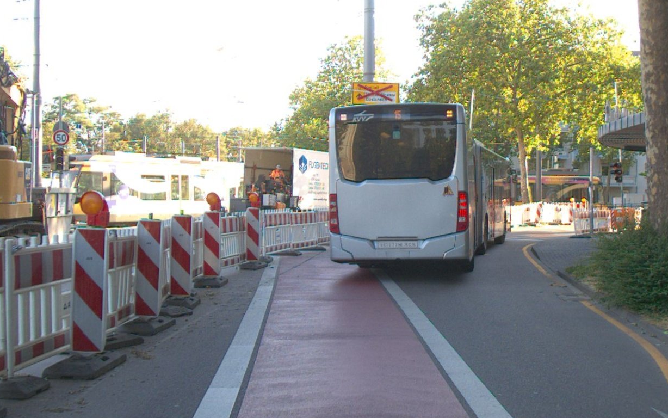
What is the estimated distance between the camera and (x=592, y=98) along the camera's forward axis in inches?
1819

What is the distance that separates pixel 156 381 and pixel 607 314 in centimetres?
644

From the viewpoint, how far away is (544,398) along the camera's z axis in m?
6.85

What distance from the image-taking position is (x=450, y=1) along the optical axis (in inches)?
2002

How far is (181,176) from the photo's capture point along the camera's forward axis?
46202 mm

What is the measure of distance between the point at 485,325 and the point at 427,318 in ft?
2.58

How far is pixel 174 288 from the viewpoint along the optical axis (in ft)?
39.2

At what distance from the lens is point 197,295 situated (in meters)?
12.2

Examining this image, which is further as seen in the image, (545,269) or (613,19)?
(613,19)

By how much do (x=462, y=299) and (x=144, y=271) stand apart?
504cm

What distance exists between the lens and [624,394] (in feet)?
22.4

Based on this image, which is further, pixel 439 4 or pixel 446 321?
pixel 439 4

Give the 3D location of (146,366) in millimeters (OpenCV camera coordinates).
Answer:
(-1662, 1329, 8012)

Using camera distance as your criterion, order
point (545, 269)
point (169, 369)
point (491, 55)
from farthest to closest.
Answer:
point (491, 55)
point (545, 269)
point (169, 369)

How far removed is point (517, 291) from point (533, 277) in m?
2.99

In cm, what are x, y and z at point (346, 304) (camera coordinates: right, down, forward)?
(17, 127, 1234)

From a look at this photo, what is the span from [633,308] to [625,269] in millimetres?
554

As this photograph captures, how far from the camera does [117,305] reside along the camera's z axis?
827cm

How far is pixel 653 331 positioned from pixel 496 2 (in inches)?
1414

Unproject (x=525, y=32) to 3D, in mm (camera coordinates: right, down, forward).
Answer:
(9802, -8636, 44255)

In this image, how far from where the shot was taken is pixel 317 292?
45.9ft

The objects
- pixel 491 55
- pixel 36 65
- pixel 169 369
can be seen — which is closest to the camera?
pixel 169 369

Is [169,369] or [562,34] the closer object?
[169,369]
